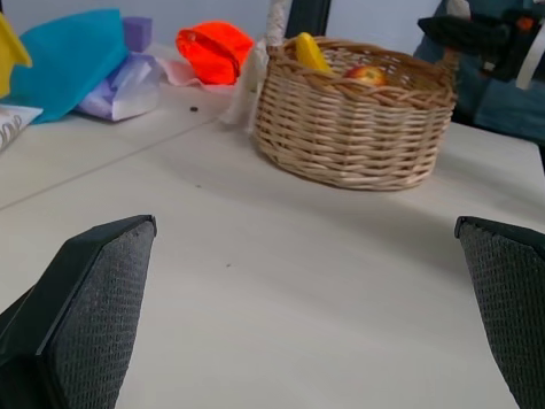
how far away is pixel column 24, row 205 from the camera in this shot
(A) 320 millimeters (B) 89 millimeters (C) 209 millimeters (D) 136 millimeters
(A)
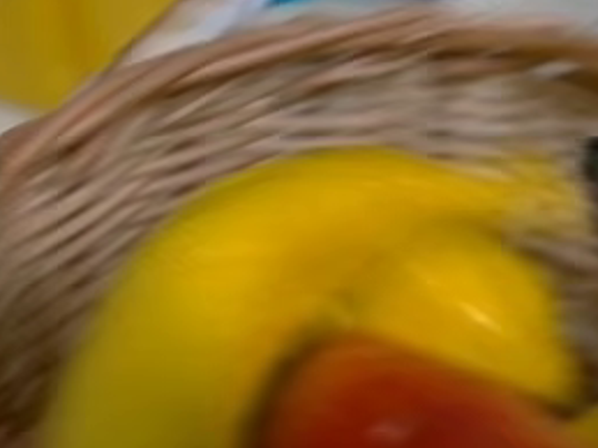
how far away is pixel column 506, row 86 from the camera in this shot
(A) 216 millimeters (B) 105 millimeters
(A)
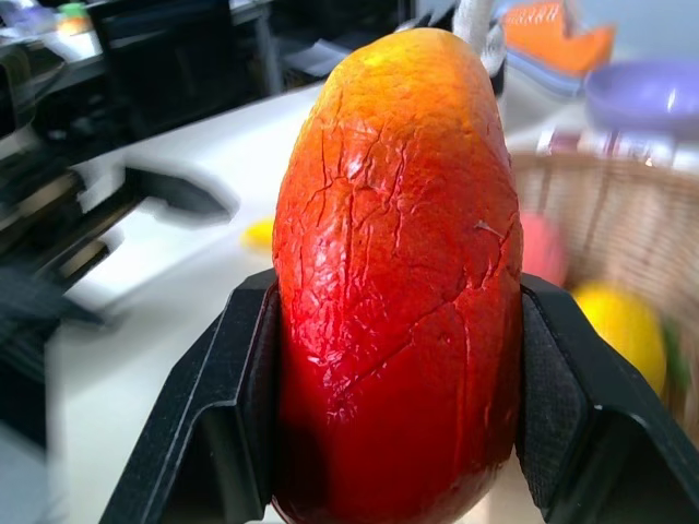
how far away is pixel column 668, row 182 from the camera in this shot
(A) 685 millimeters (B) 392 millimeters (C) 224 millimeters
(C)
